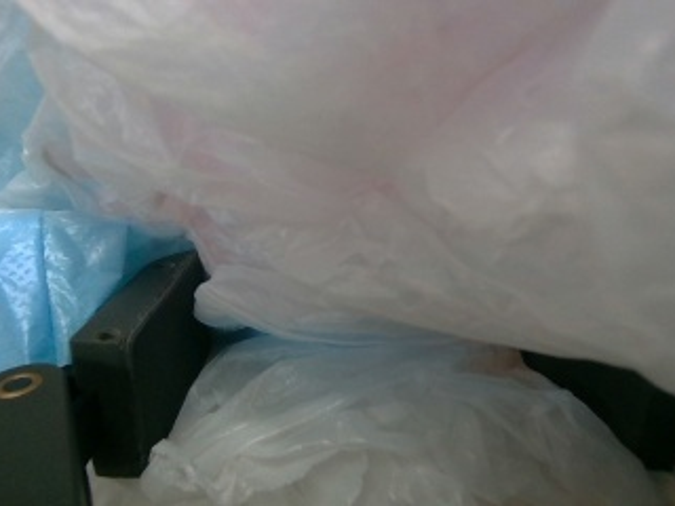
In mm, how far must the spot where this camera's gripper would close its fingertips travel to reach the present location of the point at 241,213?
42

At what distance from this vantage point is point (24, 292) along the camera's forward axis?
8.1 centimetres

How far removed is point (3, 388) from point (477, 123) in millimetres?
78

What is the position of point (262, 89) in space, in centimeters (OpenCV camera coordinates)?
(-1.1, -2.4, 6.8)

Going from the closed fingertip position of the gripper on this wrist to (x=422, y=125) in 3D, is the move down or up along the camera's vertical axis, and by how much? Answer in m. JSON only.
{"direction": "up", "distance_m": 0.026}

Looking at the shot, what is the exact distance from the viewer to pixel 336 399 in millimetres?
80

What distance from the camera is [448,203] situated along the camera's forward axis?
67 mm

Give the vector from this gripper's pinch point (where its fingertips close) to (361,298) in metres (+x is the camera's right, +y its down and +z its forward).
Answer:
(-0.002, 0.001, -0.037)

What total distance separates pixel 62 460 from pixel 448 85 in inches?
2.73

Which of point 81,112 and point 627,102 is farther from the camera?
point 81,112

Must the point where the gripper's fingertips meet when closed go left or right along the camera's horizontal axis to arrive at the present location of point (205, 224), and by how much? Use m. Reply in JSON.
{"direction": "left", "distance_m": 0.031}

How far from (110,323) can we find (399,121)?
0.06m

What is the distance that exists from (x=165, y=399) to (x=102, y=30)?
0.06 m

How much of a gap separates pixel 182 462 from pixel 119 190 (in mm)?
51

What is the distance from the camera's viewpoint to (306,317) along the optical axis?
0.08m

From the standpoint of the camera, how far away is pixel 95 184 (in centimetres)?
8.9

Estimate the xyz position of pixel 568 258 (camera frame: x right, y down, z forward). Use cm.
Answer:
(3.2, 0.1, 6.4)

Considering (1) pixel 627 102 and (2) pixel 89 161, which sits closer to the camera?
(1) pixel 627 102

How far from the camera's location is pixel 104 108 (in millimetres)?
80

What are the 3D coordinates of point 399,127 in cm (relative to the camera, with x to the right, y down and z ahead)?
(0.9, -1.9, 7.0)

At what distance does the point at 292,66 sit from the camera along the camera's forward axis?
6.6 cm

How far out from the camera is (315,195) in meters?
0.08

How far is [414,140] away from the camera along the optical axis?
0.07 meters

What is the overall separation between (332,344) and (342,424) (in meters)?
0.01

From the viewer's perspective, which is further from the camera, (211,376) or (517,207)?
(211,376)
